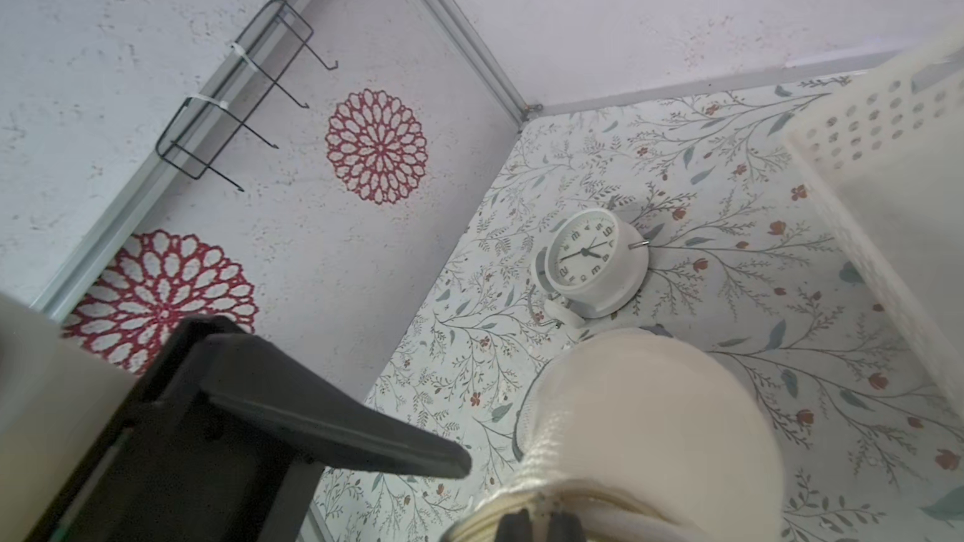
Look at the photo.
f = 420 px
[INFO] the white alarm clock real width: 12.8 cm
